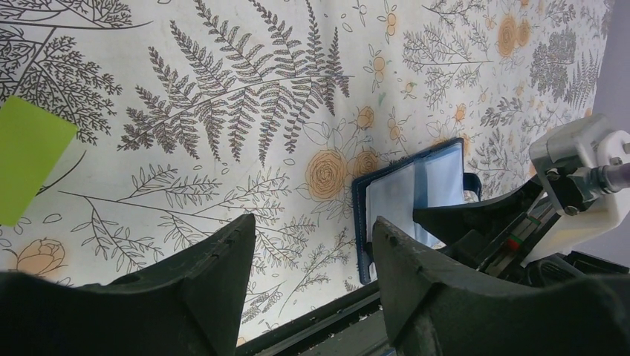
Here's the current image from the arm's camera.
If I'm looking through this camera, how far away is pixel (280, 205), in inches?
8.9 in
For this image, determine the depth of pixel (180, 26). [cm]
16.6 cm
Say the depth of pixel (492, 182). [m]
0.411 m
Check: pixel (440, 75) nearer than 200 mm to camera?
nope
